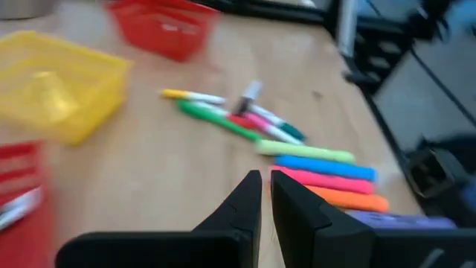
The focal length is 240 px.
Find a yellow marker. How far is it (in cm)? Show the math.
Location: (169, 93)
Edges: (161, 92), (225, 100)
Size in pixels = √((225 - 161)² + (100 - 92)²) = 64 px
Real size ≈ 9.2 cm
Depth = focal length × real size / size in pixels = 240 × 9.2 / 64 = 34.5 cm
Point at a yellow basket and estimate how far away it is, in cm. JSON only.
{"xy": [63, 78], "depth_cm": 33.6}
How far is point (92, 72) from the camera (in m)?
0.32
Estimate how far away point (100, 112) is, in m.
0.29
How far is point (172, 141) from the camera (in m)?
0.30
